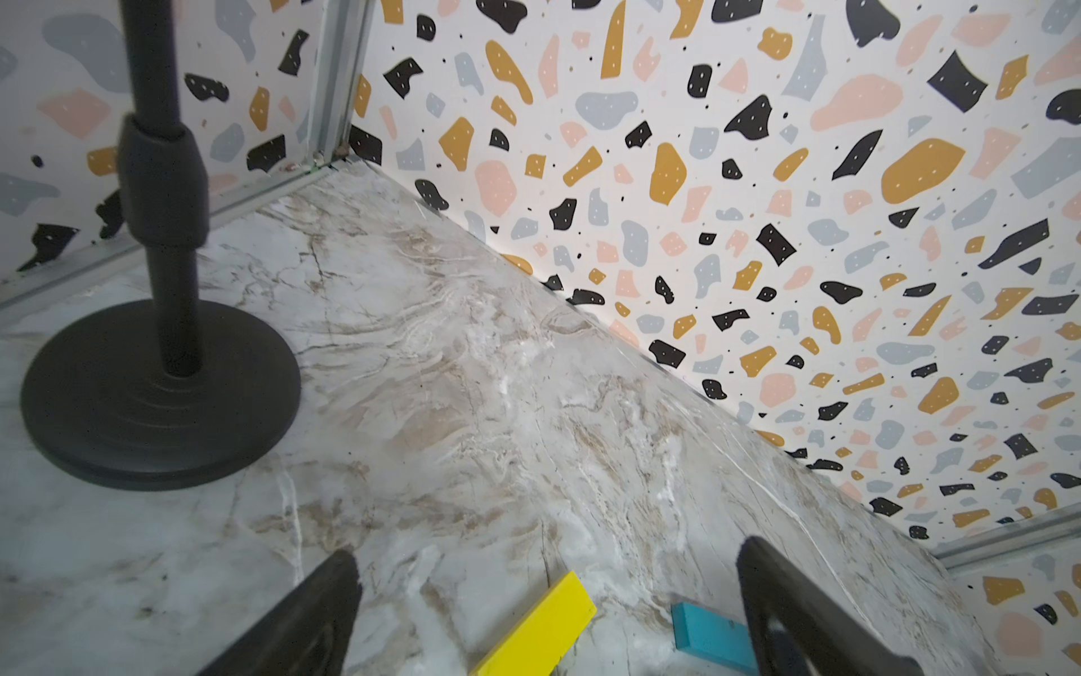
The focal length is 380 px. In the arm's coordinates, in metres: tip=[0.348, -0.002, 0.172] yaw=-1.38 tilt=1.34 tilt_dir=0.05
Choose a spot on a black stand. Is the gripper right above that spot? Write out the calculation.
Black stand: at (163, 388)
Spot straight below the gripper: below the picture
Gap right in the picture ≈ -0.146 m
Gap up in the picture ≈ 0.100 m
Picture right, in the arm's axes = (cos(yaw), sin(yaw)) = (cos(-1.38), sin(-1.38)) = (0.190, -0.982)
Picture up, in the arm's axes = (-sin(yaw), cos(yaw)) = (0.982, 0.190)
Move = gap right * picture right + gap up * picture up = -0.146 * (0.190, -0.982) + 0.100 * (0.982, 0.190) = (0.070, 0.162) m
Target = tip + move = (0.348, -0.002) + (0.070, 0.162) = (0.418, 0.160) m
Distance to move = sqrt(0.070^2 + 0.162^2) = 0.176 m
Lined up (within 0.02 m)? 0.176 >= 0.02, so no
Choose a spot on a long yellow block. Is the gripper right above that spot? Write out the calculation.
Long yellow block: at (538, 641)
Spot straight below the gripper: below the picture
Gap right in the picture ≈ 0.090 m
Gap up in the picture ≈ 0.022 m
Picture right, in the arm's axes = (cos(yaw), sin(yaw)) = (cos(-1.38), sin(-1.38)) = (0.190, -0.982)
Picture up, in the arm's axes = (-sin(yaw), cos(yaw)) = (0.982, 0.190)
Move = gap right * picture right + gap up * picture up = 0.090 * (0.190, -0.982) + 0.022 * (0.982, 0.190) = (0.039, -0.084) m
Target = tip + move = (0.348, -0.002) + (0.039, -0.084) = (0.387, -0.086) m
Distance to move = sqrt(0.039^2 + (-0.084)^2) = 0.093 m
Lined up (within 0.02 m)? 0.093 >= 0.02, so no
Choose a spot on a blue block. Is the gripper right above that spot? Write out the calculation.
Blue block: at (711, 637)
Spot straight below the gripper: below the picture
Gap right in the picture ≈ 0.246 m
Gap up in the picture ≈ 0.042 m
Picture right, in the arm's axes = (cos(yaw), sin(yaw)) = (cos(-1.38), sin(-1.38)) = (0.190, -0.982)
Picture up, in the arm's axes = (-sin(yaw), cos(yaw)) = (0.982, 0.190)
Move = gap right * picture right + gap up * picture up = 0.246 * (0.190, -0.982) + 0.042 * (0.982, 0.190) = (0.088, -0.234) m
Target = tip + move = (0.348, -0.002) + (0.088, -0.234) = (0.436, -0.236) m
Distance to move = sqrt(0.088^2 + (-0.234)^2) = 0.250 m
Lined up (within 0.02 m)? 0.250 >= 0.02, so no
